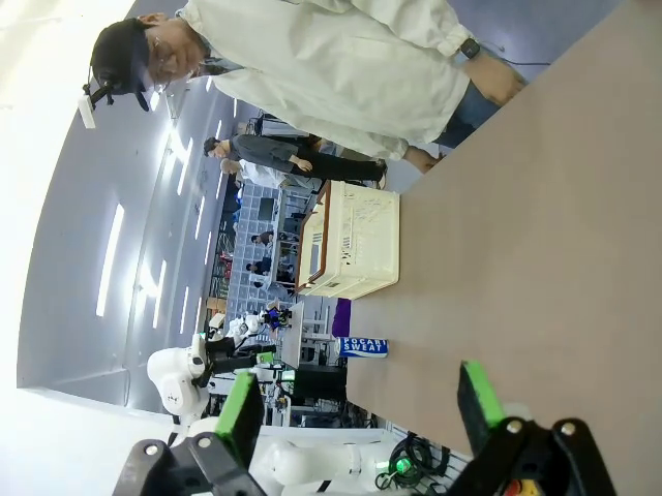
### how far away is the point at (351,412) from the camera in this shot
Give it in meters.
around 3.54 m

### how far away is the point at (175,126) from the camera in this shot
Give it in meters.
around 4.33 m

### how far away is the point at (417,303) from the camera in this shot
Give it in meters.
around 0.84 m

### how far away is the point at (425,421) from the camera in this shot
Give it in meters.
around 0.71 m

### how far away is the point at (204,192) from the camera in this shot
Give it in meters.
around 5.92 m

